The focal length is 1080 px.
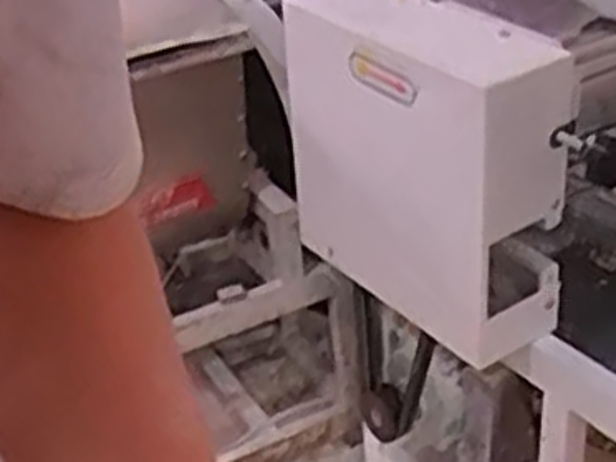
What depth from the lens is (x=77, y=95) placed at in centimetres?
35.8

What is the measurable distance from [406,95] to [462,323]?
0.264 meters

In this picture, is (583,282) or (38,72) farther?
(583,282)

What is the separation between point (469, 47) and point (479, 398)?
510mm

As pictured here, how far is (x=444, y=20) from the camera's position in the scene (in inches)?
47.95

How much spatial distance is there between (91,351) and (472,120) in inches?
28.90

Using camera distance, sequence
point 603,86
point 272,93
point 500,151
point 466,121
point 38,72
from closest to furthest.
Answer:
point 38,72 < point 466,121 < point 500,151 < point 603,86 < point 272,93

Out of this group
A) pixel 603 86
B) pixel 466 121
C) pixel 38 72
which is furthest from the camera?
pixel 603 86

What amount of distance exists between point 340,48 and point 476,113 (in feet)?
0.758

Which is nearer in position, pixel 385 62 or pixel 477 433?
pixel 385 62

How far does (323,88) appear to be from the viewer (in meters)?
1.286

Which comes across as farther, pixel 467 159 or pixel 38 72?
pixel 467 159

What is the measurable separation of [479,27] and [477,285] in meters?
0.281

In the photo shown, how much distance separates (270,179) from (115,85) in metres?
1.372

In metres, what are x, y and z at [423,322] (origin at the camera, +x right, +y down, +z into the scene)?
(0.137, 0.108, 1.285)

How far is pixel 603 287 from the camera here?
1.464 meters

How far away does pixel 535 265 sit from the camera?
124.4 centimetres

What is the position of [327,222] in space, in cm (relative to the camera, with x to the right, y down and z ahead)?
(2.5, -1.1, 139.8)

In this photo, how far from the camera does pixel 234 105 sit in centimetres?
163.2

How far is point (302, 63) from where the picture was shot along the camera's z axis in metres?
1.305

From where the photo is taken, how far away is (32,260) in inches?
16.33

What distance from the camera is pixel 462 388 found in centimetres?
146.1

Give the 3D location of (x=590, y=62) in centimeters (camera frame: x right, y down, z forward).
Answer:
(36.4, -21.7, 137.3)
